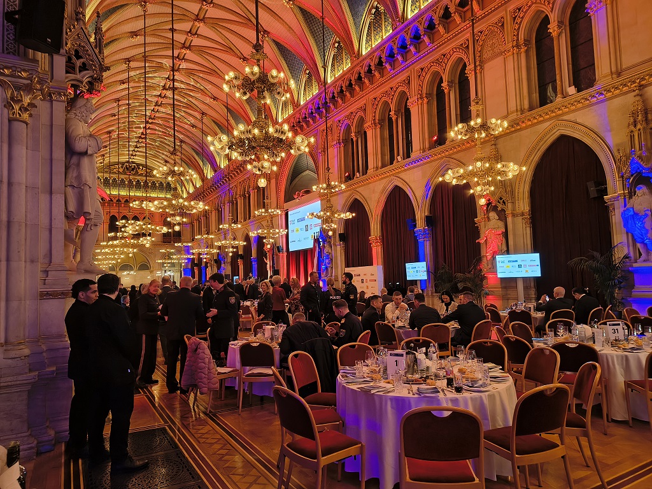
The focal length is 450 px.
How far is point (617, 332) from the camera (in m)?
5.09
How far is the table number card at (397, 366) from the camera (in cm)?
387.9
